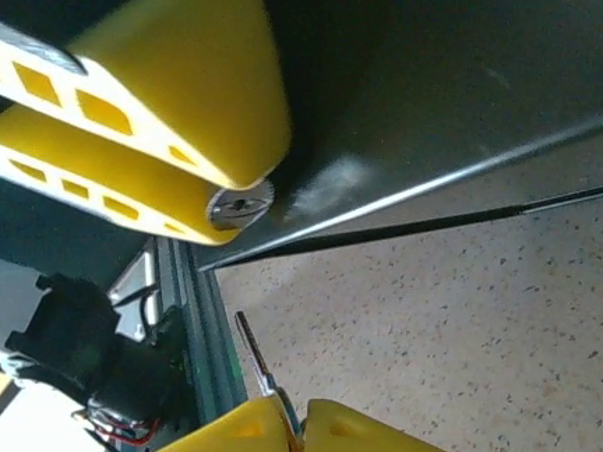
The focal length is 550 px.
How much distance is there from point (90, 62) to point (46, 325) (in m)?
0.376

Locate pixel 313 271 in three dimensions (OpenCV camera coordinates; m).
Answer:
(0.009, 0.035, 0.423)

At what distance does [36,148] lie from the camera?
0.121m

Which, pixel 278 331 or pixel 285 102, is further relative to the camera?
pixel 278 331

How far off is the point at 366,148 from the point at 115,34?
0.043 meters

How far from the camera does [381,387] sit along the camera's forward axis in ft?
1.017

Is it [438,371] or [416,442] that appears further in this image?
[438,371]

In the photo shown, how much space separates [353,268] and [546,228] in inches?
5.48

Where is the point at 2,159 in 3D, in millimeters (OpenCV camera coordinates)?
(-70, -16, 126)

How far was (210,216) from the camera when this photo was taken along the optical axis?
0.380 feet

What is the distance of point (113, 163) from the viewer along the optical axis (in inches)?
4.78

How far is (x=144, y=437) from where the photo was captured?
433 millimetres

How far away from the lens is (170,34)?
0.266ft

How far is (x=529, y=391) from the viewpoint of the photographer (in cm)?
24.5

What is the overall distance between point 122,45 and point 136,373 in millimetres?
406

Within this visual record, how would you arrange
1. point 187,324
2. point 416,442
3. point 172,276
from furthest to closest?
1. point 172,276
2. point 187,324
3. point 416,442

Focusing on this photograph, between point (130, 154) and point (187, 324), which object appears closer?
point (130, 154)

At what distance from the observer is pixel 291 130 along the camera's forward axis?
10.4 cm

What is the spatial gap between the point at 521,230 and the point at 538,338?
65mm

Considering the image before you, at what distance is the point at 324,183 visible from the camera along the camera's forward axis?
0.340ft

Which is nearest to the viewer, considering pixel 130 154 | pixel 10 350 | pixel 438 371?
pixel 130 154

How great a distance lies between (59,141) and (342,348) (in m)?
0.263

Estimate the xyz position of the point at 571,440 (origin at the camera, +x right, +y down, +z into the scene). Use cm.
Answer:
(10.9, 8.7, 22.1)
